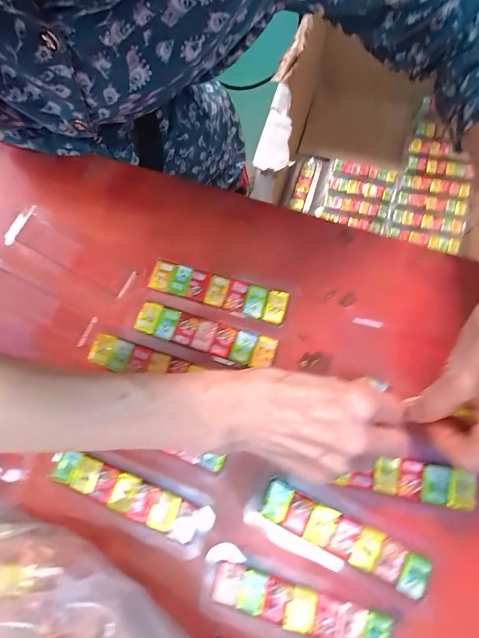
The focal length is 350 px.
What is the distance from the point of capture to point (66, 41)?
0.663 ft

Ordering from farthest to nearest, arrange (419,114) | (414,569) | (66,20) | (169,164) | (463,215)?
(419,114) > (463,215) > (169,164) > (414,569) > (66,20)

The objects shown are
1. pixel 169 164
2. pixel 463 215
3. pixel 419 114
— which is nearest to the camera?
pixel 169 164

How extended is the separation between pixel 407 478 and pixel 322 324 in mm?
127

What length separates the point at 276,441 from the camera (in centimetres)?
20.6

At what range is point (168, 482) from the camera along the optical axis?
10.51 inches

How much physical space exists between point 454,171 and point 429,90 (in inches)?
6.96

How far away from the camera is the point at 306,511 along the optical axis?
253 mm

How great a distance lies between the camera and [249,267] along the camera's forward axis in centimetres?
29.9

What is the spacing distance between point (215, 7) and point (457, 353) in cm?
25.8

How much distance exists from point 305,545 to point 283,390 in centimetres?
12.7

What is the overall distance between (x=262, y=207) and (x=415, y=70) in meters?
0.158

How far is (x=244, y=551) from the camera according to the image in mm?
254

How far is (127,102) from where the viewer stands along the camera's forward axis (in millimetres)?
249

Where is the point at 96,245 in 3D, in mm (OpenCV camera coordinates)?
(-135, -70, 324)

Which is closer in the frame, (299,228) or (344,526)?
(344,526)

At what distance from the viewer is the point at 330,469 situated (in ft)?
0.680

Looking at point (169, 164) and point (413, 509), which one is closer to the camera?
point (413, 509)

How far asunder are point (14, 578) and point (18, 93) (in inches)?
12.78

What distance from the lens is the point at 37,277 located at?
31.9 centimetres

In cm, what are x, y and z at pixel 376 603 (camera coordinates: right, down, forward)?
(9.4, 19.5, 24.1)

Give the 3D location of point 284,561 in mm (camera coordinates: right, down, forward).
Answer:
(32, 174, 251)

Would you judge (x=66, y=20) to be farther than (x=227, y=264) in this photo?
No
